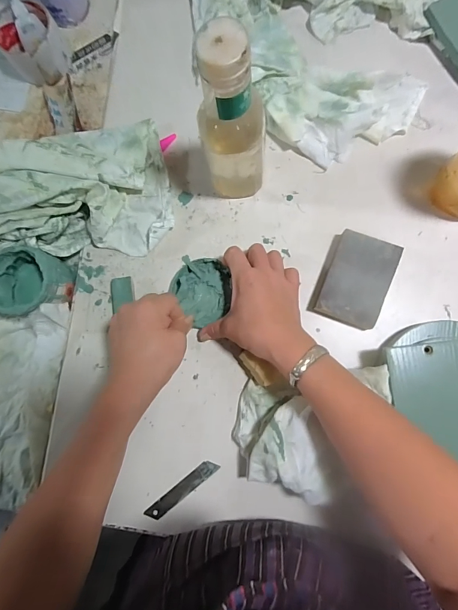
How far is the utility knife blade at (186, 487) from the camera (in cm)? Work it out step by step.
Edge pixels: (149, 517), (214, 463)
Physical size ≈ 9.8 cm
Apparent size = √((214 − 149)² + (517 − 463)²) = 85 px
Focal length ≈ 350 px
Distance = focal length × physical size / apparent size = 350 × 9.8 / 85 = 40.4 cm
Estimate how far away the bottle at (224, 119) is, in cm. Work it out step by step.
Edge pixels: (225, 17), (235, 198)
Physical size ≈ 17.9 cm
Apparent size = √((235 − 225)² + (198 − 17)²) = 181 px
Distance = focal length × physical size / apparent size = 350 × 17.9 / 181 = 34.6 cm
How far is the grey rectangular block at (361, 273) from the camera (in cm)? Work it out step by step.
Edge pixels: (371, 236), (339, 322)
Physical size ≈ 10.5 cm
Apparent size = √((371 − 339)² + (322 − 236)²) = 92 px
Distance = focal length × physical size / apparent size = 350 × 10.5 / 92 = 39.9 cm
